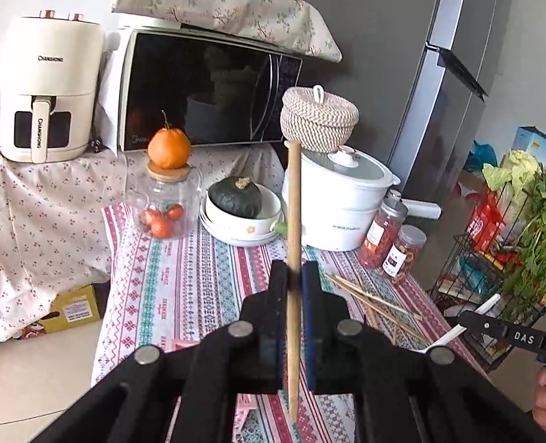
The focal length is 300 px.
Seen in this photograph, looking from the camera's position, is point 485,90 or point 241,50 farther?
point 485,90

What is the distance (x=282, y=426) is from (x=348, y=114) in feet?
1.813

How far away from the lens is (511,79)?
190.4 cm

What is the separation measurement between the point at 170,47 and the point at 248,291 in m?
0.471

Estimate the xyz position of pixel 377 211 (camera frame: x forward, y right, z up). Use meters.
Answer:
(0.596, 0.215, 0.018)

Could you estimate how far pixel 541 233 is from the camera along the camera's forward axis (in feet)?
1.192

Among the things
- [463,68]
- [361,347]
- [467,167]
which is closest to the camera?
[361,347]

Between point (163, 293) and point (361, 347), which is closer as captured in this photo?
point (361, 347)

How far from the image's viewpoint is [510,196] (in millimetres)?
480

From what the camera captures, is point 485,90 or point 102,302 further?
point 485,90

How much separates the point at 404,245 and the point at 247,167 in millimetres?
491

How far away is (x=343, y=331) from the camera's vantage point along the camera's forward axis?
3.04 inches

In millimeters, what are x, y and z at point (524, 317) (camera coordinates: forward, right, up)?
(417, 487, -207)

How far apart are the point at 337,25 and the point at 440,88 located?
397 mm

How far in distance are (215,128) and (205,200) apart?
0.636ft

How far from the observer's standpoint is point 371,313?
0.500 meters

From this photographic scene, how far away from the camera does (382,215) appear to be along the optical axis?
0.570 m

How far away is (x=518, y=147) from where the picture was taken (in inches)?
38.19

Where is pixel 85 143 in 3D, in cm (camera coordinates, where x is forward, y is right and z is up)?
(55.8, -41.8, 16.0)

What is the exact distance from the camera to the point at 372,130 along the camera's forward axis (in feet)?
2.621

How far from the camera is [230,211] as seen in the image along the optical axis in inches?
21.70

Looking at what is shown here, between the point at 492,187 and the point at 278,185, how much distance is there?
1.963ft

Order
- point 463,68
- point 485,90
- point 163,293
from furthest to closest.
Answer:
point 485,90 → point 463,68 → point 163,293
